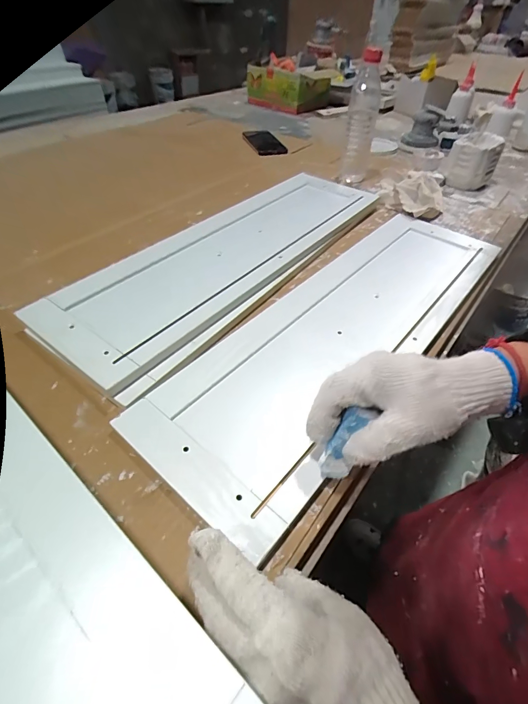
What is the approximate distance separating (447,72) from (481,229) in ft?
7.154

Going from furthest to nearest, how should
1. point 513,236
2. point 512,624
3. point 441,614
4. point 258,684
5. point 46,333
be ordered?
point 513,236
point 46,333
point 441,614
point 512,624
point 258,684

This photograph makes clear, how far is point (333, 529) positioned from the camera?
30.7 centimetres

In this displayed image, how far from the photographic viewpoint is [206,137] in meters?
1.102

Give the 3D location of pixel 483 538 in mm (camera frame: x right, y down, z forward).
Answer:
(161, 136, 260)

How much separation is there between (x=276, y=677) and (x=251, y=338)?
0.293m

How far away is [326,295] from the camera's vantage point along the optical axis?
0.475 m

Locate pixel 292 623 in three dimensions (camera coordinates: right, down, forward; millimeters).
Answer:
(15, 143, 188)

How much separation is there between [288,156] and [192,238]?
53.6cm

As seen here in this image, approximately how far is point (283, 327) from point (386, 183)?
0.544m

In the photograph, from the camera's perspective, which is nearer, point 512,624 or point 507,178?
point 512,624

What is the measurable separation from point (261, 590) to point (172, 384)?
21.2 centimetres

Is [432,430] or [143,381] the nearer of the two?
[432,430]

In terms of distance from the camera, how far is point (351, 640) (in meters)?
0.186

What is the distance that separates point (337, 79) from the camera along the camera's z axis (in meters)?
1.335

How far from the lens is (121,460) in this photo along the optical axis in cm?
31.5

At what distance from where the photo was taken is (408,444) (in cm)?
24.3

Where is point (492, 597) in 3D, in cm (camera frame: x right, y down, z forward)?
(14.8, 16.0, 23.1)

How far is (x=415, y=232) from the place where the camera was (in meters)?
0.596

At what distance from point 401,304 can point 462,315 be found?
0.280 feet

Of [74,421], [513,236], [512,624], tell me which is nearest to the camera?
[512,624]

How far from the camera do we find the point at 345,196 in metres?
0.667

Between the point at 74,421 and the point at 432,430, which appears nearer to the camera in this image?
the point at 432,430
